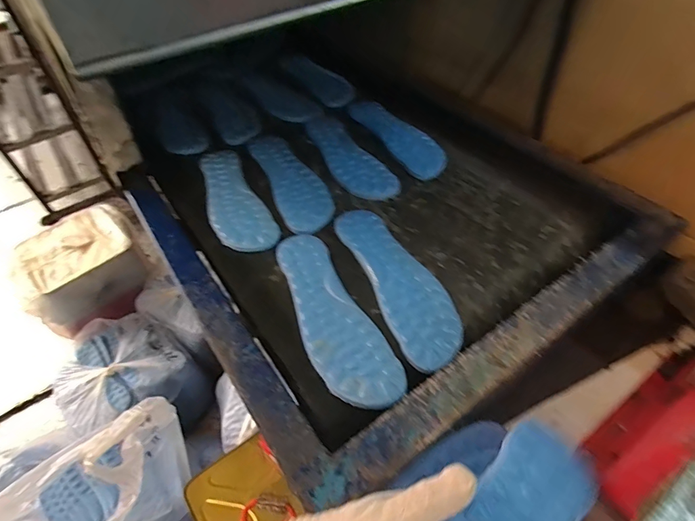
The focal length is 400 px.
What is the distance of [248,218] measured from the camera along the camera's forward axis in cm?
56.4

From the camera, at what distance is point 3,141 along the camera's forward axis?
49.69 inches

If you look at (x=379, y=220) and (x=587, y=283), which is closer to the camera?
(x=587, y=283)

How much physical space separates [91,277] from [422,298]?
0.912 meters

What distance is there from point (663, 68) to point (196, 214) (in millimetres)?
631

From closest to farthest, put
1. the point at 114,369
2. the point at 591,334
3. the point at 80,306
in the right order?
the point at 591,334 < the point at 114,369 < the point at 80,306

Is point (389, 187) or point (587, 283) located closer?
point (587, 283)

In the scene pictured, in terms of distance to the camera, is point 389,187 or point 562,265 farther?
point 389,187

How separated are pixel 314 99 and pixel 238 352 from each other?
547mm

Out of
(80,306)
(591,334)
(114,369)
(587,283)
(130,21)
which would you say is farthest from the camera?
(80,306)

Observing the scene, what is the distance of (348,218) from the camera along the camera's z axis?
564 millimetres

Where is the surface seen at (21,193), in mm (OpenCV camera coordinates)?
(-1489, -307, 1794)

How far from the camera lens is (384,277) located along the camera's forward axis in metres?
0.491

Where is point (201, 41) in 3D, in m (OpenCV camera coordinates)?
(-0.097, -0.145, 0.265)

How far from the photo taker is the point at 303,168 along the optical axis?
2.109 feet

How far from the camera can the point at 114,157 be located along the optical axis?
0.570 meters

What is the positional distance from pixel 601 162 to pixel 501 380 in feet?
1.346

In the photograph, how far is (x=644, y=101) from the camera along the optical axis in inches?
21.27

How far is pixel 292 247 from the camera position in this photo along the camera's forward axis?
0.531 metres

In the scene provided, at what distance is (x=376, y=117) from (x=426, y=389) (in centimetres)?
52.1

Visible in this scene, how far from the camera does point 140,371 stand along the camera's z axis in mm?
937

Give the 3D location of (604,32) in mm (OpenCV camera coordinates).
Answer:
(339, -302, 545)

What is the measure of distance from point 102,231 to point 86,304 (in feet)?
0.647
